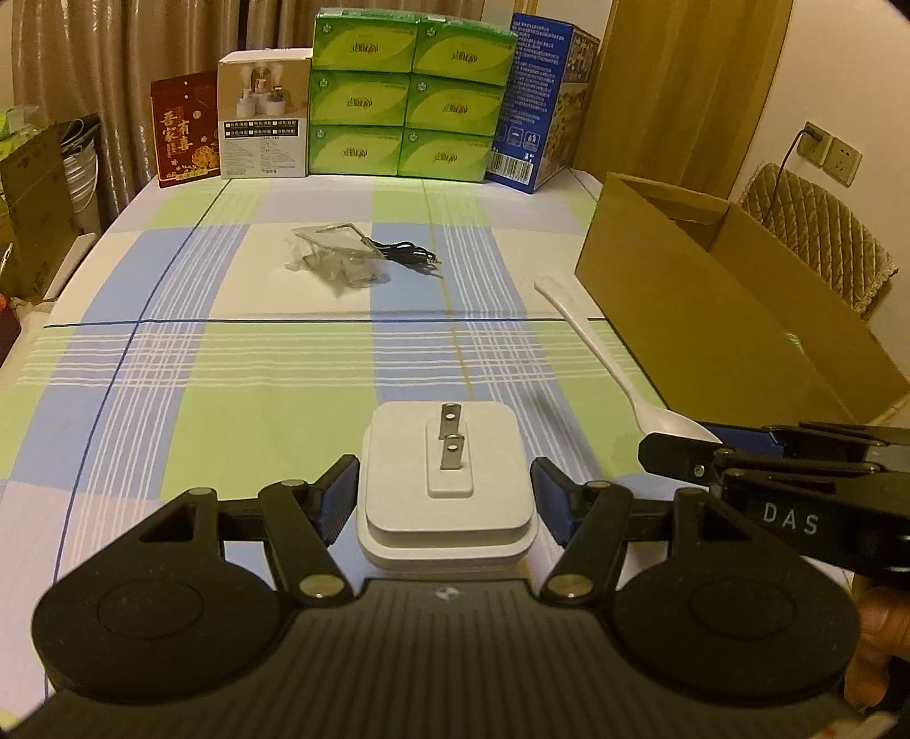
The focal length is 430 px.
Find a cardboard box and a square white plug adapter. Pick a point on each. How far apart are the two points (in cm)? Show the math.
Cardboard box: at (740, 337), depth ≈ 24.8 cm
Square white plug adapter: at (443, 491), depth ≈ 12.3 cm
Gap across the image ≈ 21.6 cm
Depth gap = 24.8 - 12.3 = 12.5 cm
Distance = sqrt(gap across the image^2 + depth gap^2) = sqrt(21.6^2 + 12.5^2) = 25.0 cm
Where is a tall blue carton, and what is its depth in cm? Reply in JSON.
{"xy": [538, 129], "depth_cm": 54.7}
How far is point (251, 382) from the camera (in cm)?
29.0
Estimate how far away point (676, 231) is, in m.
0.297
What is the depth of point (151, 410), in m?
0.253
